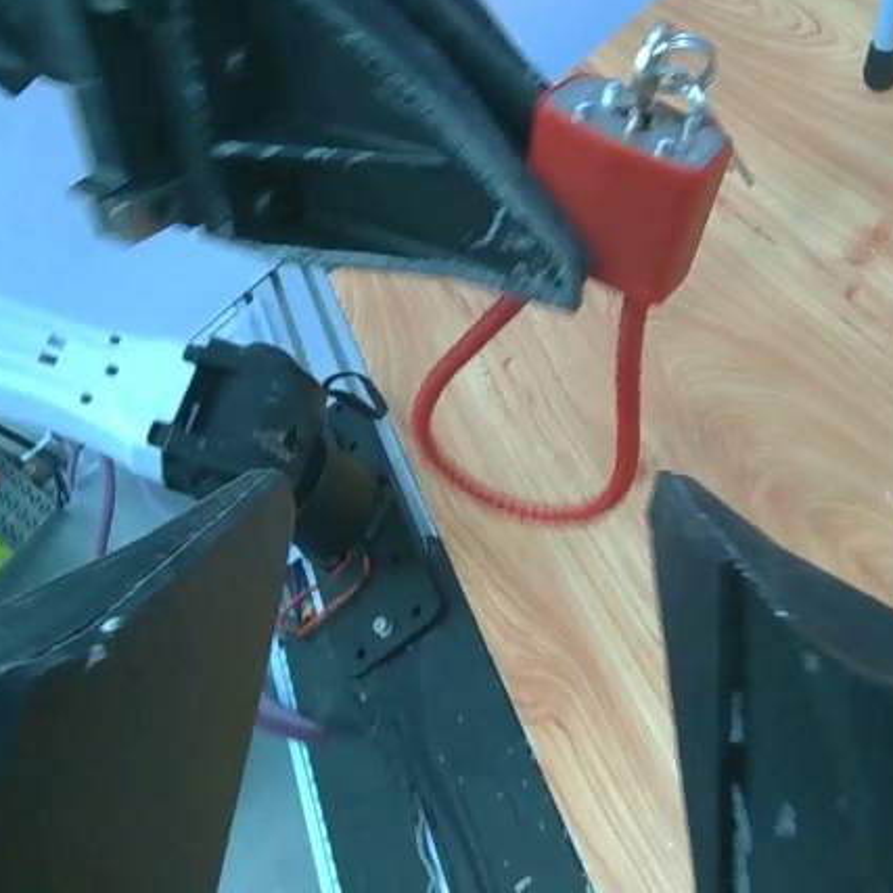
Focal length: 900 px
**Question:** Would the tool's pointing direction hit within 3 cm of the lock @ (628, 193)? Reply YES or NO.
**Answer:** NO

